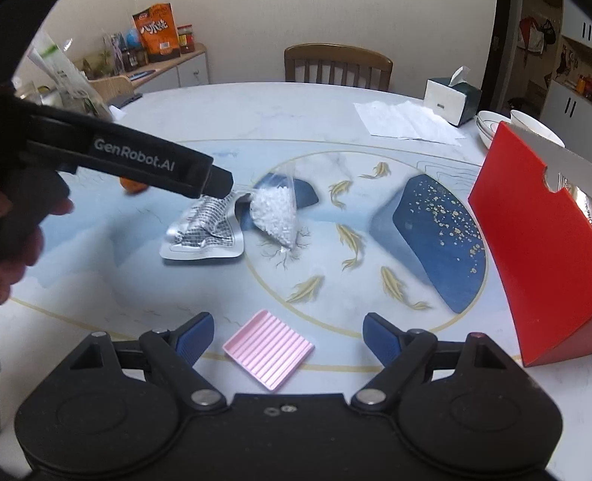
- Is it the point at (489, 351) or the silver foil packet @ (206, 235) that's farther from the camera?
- The silver foil packet @ (206, 235).
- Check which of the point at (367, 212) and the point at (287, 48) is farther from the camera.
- The point at (287, 48).
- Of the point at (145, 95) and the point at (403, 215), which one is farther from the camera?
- The point at (145, 95).
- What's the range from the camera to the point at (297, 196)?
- 28.0 cm.
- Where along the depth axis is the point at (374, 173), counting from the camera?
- 31.5 cm.
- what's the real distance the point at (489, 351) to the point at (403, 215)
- 20.7 cm.
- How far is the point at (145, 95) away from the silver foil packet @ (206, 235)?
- 61.5 cm.
